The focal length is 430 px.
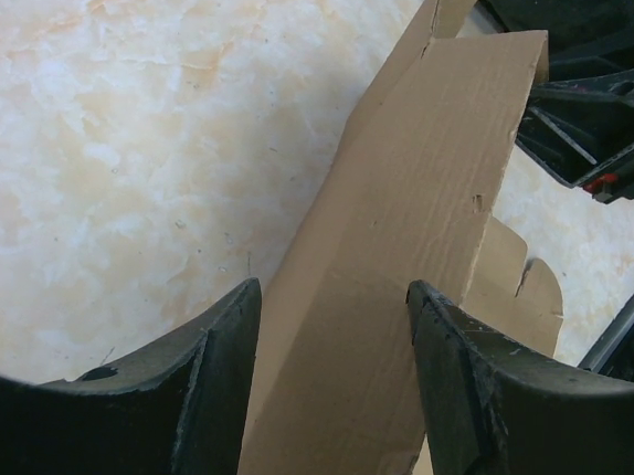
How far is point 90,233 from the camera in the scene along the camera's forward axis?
0.312 m

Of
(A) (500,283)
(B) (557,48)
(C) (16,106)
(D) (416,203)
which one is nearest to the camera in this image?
(D) (416,203)

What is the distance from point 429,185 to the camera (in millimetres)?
175

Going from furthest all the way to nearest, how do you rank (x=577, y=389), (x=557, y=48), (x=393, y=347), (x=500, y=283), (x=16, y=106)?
(x=557, y=48), (x=500, y=283), (x=16, y=106), (x=393, y=347), (x=577, y=389)

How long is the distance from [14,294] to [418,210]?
10.58 inches

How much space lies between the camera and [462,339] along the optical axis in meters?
0.093

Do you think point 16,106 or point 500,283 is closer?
point 16,106

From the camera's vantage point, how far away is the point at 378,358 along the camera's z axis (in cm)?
15.1

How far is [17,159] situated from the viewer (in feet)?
1.004

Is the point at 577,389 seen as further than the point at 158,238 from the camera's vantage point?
No

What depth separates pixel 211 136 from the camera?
1.191 ft

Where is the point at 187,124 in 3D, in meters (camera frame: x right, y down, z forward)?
(-0.106, -0.093, 0.358)

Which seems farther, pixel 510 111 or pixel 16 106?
pixel 16 106

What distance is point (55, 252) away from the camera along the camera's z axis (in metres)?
0.302

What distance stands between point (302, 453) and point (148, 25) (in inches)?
14.19

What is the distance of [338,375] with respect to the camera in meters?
0.152

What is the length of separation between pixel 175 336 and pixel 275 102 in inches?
12.94

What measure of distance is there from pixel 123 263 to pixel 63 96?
5.25 inches

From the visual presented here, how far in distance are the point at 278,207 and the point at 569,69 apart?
9.19 inches

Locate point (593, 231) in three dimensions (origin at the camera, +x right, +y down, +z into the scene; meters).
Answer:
(0.350, -0.008, 0.525)

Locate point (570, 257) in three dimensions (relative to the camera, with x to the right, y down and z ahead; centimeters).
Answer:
(30.2, 2.4, 49.8)

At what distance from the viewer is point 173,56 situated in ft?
1.205

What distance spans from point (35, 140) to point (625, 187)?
37.9 cm
